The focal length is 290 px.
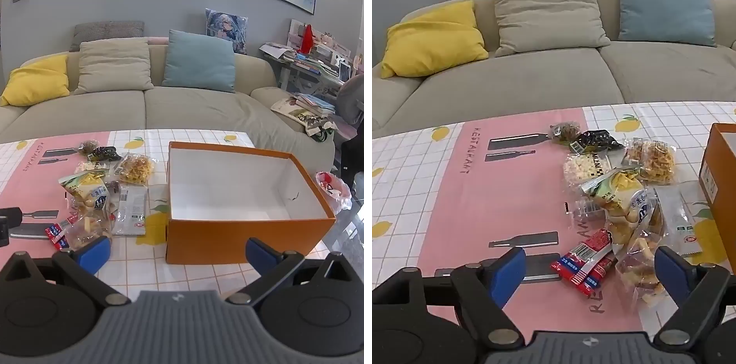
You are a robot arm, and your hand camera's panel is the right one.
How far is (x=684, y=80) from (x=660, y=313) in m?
0.726

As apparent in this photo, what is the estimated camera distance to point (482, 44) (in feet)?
3.522

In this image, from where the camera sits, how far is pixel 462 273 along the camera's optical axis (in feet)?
0.308

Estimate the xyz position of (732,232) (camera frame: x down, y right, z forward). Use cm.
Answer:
(6.8, 23.6, 33.1)

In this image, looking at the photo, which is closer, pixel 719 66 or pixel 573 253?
pixel 573 253

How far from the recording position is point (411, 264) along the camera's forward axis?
1.277ft

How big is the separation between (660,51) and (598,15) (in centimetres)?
32.8

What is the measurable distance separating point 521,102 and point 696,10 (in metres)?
0.954

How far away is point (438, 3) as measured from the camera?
4.149 ft

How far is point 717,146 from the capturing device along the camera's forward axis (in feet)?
1.233

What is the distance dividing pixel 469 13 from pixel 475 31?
13.6 cm

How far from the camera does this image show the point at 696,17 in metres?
1.035

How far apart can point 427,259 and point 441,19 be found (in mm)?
1089

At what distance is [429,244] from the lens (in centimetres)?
41.7

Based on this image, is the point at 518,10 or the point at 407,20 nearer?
the point at 518,10

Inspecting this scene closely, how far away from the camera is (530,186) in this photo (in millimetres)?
495

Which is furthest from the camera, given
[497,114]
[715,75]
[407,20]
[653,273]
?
[407,20]

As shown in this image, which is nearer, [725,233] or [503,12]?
[725,233]

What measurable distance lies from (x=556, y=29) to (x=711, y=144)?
86.1cm

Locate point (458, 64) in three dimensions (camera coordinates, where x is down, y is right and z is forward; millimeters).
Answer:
(-454, -387, 1038)

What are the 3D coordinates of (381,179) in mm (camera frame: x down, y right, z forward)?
(-6, -384, 563)

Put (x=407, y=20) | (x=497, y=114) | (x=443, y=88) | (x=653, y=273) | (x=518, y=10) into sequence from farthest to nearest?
(x=407, y=20) → (x=518, y=10) → (x=443, y=88) → (x=497, y=114) → (x=653, y=273)

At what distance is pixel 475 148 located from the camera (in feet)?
1.985
